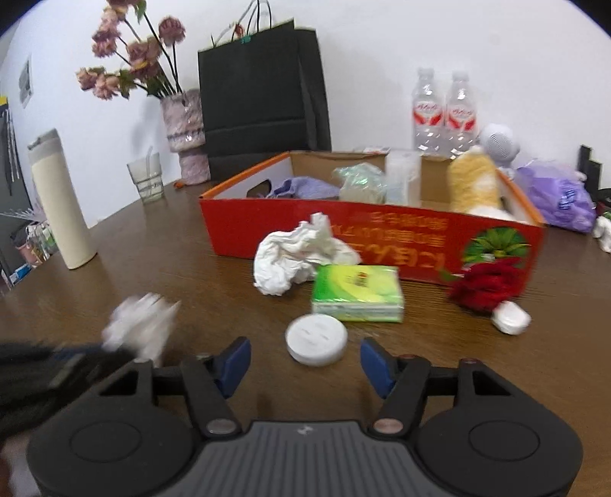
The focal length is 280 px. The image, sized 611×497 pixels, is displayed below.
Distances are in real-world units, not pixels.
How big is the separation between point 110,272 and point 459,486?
0.409 m

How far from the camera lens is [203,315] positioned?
23.0 centimetres

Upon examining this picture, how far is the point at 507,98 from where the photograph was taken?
1.194 ft

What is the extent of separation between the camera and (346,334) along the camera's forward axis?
187mm

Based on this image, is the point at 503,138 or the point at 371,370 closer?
the point at 371,370

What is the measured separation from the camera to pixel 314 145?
19.59 inches

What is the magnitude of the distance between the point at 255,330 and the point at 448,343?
14.2 cm

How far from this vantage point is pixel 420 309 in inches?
8.21

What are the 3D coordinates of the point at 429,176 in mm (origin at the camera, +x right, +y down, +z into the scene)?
(181, -145, 374)

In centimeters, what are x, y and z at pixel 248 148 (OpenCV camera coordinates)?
(-11.7, -25.8, 52.8)

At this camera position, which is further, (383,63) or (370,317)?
(383,63)

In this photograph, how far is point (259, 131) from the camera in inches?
19.59

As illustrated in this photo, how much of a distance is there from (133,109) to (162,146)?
0.667 ft

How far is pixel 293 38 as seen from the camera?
14.48 inches

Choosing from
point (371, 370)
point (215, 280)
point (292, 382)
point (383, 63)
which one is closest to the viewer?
point (371, 370)

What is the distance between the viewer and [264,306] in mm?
233

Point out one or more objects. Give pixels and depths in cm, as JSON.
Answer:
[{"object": "white round lid", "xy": [316, 344], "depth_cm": 18.2}]

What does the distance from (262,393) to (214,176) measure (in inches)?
21.81
